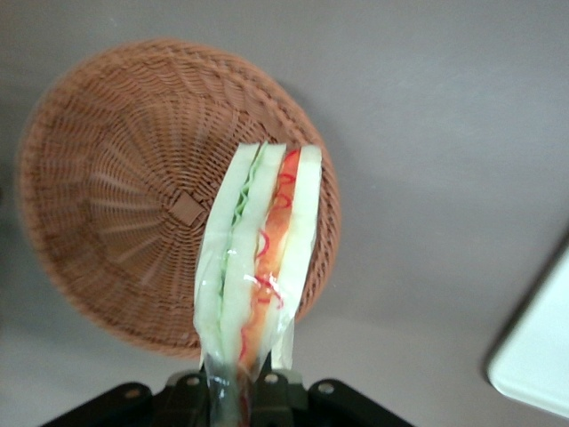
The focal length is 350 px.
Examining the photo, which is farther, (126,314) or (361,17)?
(126,314)

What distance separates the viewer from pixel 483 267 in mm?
351

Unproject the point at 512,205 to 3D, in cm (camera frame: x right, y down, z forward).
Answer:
(21.8, -1.2, 33.1)

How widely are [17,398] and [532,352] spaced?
2.067ft

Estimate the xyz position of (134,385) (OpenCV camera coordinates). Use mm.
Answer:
(-48, 53, 108)

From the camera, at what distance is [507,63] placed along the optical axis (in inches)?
11.70

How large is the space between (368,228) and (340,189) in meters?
0.050

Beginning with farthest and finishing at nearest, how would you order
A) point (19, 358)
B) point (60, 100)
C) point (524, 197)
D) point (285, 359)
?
point (19, 358), point (524, 197), point (60, 100), point (285, 359)

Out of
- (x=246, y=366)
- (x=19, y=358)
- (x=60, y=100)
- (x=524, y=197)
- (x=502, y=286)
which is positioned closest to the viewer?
(x=246, y=366)

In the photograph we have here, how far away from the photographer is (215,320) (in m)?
0.131

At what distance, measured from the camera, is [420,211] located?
0.340m

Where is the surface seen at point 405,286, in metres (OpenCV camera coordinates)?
(0.126, 0.072, 0.364)

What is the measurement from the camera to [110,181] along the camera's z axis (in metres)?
0.344

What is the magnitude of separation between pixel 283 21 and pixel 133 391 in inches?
11.92

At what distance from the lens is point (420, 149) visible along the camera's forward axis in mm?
323

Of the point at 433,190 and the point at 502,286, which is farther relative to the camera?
the point at 502,286

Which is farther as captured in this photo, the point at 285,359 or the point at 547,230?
the point at 547,230

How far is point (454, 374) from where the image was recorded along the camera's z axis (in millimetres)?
389

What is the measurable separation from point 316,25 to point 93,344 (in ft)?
1.417

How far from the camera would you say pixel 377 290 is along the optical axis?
14.47 inches

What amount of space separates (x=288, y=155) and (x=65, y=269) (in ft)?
0.977

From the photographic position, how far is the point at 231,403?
0.396ft

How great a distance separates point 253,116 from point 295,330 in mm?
236
